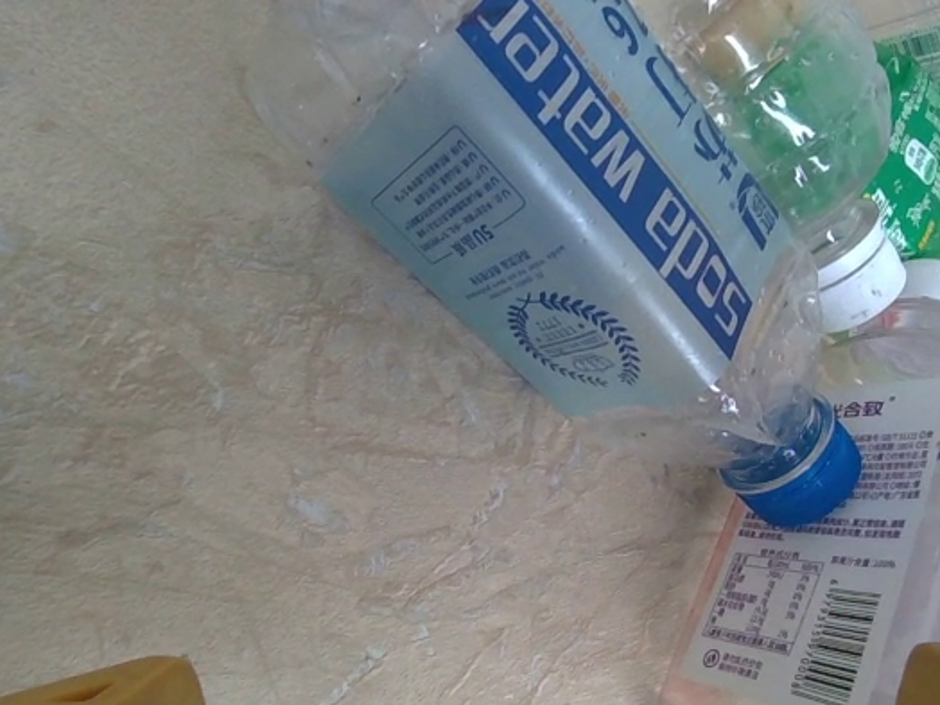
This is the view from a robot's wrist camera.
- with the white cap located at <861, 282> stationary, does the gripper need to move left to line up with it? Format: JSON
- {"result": false}
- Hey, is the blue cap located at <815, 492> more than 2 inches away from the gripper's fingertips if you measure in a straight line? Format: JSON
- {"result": true}
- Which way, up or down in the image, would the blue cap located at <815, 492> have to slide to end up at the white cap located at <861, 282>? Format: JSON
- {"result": "up"}
